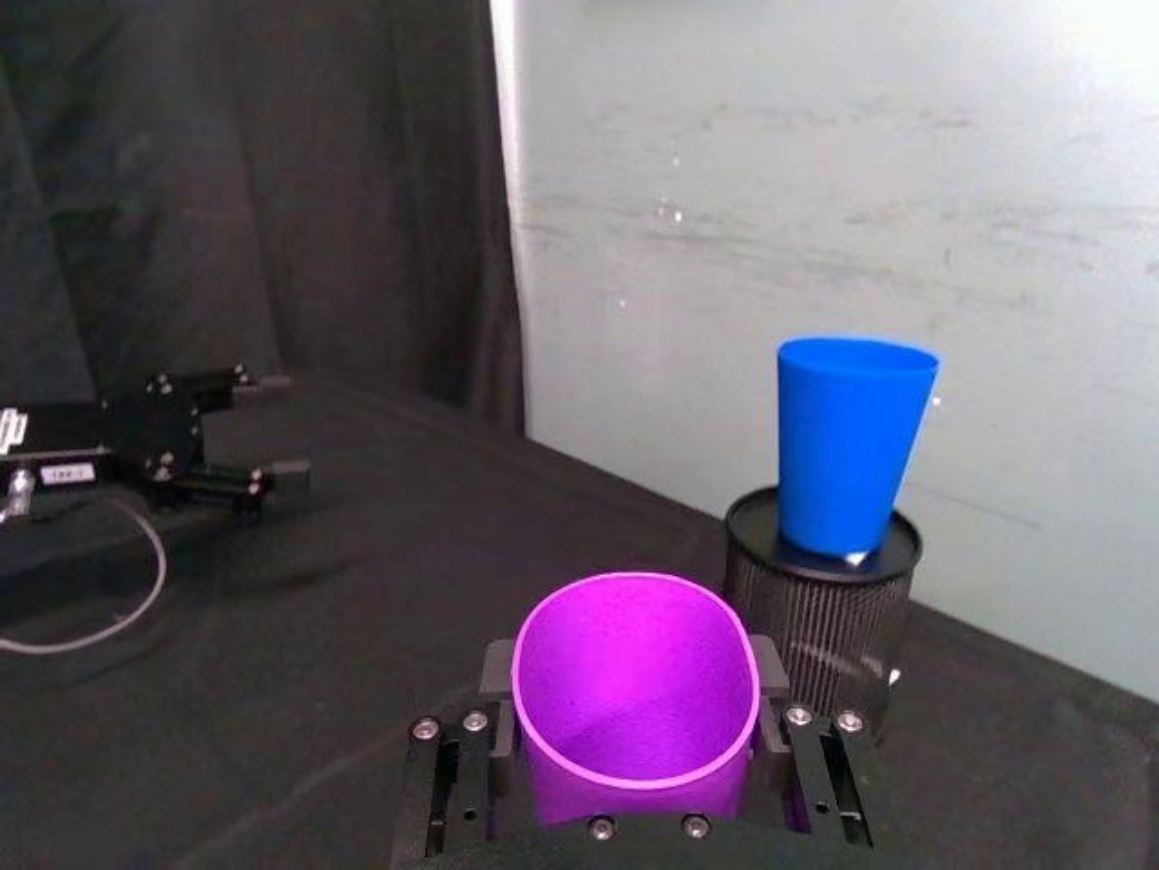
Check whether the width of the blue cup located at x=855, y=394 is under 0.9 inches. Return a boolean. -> false
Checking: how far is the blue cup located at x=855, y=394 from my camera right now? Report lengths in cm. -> about 26.7 centimetres
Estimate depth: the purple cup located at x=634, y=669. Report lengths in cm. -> about 17.1 centimetres
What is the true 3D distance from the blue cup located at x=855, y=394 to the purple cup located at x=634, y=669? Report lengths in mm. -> about 150 millimetres
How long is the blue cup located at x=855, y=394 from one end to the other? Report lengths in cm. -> about 9.6 centimetres
